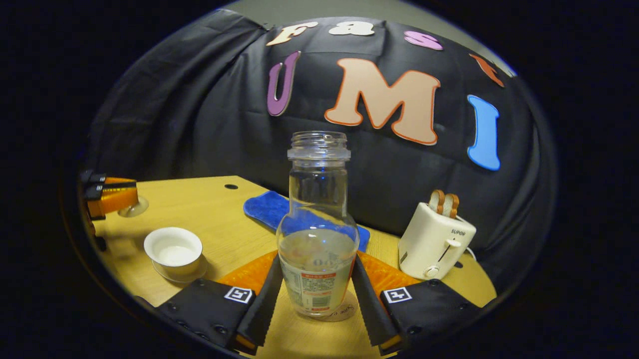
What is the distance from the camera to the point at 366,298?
0.074m

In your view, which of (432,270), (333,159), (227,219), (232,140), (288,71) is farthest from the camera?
(232,140)

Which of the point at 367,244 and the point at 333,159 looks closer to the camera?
the point at 333,159

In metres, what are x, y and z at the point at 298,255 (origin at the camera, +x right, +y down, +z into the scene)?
(-0.014, 0.054, 0.096)

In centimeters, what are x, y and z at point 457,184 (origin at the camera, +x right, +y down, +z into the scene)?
(43.5, 0.0, 36.7)

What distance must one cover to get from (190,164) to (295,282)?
116.8 centimetres

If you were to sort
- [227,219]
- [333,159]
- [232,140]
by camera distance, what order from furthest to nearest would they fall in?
[232,140] → [227,219] → [333,159]

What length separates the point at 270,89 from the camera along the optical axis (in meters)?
0.595

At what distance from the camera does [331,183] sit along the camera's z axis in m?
0.097

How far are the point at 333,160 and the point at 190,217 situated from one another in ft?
1.328

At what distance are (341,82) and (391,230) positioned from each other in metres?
0.636

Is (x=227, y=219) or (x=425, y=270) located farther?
(x=227, y=219)

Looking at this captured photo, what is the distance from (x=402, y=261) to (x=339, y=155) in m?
0.344

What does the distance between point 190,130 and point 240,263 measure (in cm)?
107.5

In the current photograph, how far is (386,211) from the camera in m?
0.490

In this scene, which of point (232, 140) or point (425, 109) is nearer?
point (425, 109)

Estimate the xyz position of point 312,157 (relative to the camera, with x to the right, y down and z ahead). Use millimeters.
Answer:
(-5, -18, 92)

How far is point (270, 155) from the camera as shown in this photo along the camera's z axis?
2.147 feet

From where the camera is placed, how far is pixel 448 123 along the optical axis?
1.148ft

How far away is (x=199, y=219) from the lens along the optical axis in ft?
1.000

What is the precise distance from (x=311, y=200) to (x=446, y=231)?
0.924ft

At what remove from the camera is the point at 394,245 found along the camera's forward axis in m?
0.426

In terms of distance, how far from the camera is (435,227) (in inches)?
9.28
